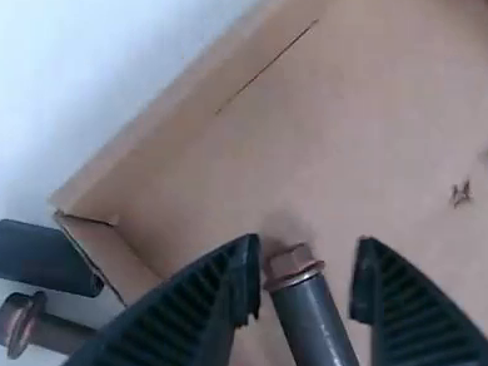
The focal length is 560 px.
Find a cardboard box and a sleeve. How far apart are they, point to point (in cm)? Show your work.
Cardboard box: pixel (297, 23), depth ≈ 19.3 cm
Sleeve: pixel (40, 257), depth ≈ 17.4 cm
Difference across the image ≈ 11.0 cm
Depth difference = 19.3 - 17.4 = 1.9 cm
Straight-line distance = √(difference across the image² + depth difference²) = √(11.0² + 1.9²) = 11.2 cm
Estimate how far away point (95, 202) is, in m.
0.16
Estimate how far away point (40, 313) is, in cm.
17.9
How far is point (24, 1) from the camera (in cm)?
20.0
